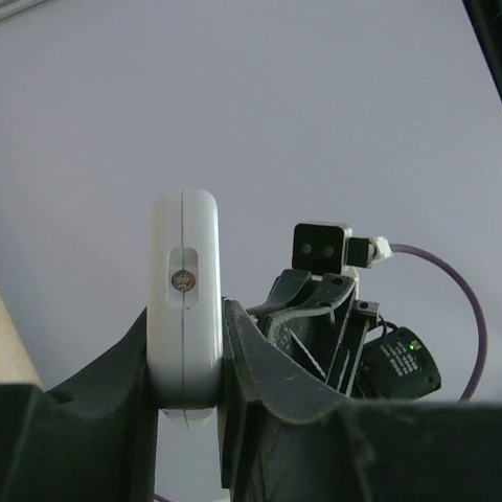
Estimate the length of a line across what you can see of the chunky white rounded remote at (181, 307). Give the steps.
Actual span ~ 1.7 cm
Opposite edges: (147, 307), (221, 307)
Span in pixels = 221 - 147 = 74 px
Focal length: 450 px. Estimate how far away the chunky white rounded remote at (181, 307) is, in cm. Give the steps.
Distance from the camera = focal length * actual span / span in pixels = 450 * 1.7 / 74 = 10.3 cm
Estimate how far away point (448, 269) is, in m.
0.799
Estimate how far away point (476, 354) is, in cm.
83.0
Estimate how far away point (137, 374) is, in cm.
8.7
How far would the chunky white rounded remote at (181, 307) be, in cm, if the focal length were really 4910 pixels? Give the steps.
Distance from the camera = focal length * actual span / span in pixels = 4910 * 1.7 / 74 = 112.8 cm
